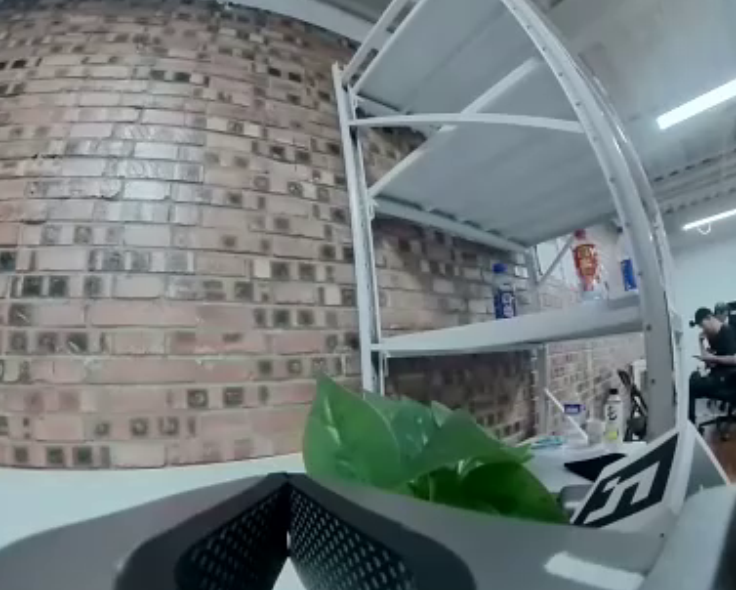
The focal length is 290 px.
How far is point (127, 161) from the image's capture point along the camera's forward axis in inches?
20.63

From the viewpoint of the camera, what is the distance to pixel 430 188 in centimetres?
84.3

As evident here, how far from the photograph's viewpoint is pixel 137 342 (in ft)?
1.52

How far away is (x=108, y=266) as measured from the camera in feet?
1.50

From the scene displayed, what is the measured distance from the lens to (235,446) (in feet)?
1.74

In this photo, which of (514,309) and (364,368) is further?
(514,309)

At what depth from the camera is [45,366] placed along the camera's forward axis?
340 millimetres

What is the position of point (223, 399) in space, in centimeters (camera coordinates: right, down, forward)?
(-29.8, 22.0, 54.0)

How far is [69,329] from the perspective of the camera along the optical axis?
38.6 cm

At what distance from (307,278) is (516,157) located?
601 mm

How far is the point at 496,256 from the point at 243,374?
1111 millimetres

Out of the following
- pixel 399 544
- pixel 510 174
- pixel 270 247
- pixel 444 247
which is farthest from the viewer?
pixel 444 247

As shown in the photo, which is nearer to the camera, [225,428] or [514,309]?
[225,428]

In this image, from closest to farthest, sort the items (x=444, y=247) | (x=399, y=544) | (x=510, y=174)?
(x=399, y=544) → (x=510, y=174) → (x=444, y=247)

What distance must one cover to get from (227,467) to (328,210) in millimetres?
696

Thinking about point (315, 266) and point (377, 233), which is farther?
point (377, 233)

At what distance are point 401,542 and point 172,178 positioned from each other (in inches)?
30.52

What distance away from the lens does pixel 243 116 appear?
0.73m

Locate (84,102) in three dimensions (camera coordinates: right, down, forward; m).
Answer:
(-0.675, -0.542, 0.477)

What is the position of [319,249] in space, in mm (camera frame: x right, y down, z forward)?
(-124, -122, 766)

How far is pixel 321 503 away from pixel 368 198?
81.6cm

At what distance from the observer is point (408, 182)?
31.54 inches

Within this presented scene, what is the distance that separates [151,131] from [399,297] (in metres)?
0.81
